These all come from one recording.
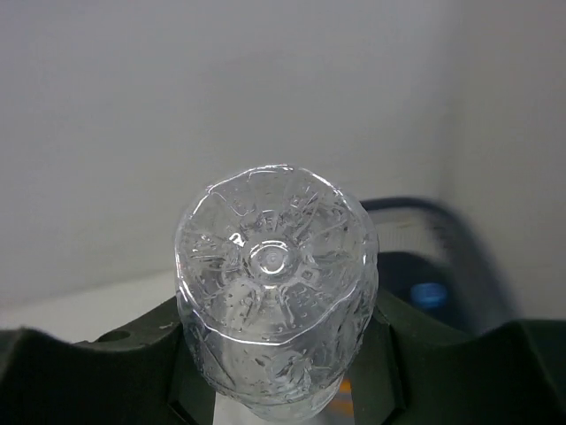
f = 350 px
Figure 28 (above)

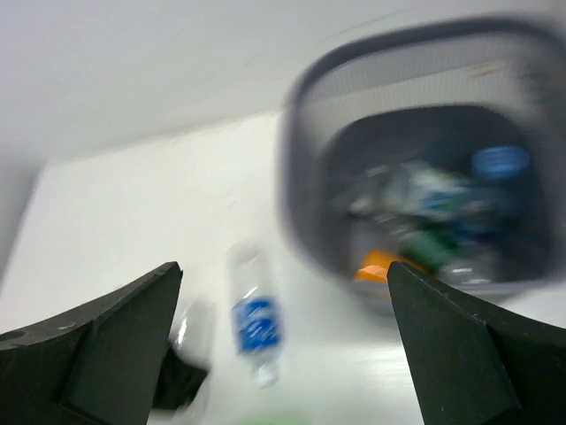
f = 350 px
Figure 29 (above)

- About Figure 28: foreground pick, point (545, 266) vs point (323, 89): Point (545, 266).
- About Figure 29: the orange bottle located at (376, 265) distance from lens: 48 cm.
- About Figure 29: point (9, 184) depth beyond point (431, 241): 47 cm.
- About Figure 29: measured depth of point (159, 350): 13 cm.
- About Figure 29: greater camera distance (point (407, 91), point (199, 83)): Point (199, 83).
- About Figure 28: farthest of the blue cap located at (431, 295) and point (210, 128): Point (210, 128).
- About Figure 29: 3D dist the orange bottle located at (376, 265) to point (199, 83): 48 cm.
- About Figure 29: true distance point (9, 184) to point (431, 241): 106 cm.
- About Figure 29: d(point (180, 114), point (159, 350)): 71 cm.
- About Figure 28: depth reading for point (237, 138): 65 cm.
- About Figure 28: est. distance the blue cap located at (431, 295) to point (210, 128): 45 cm.
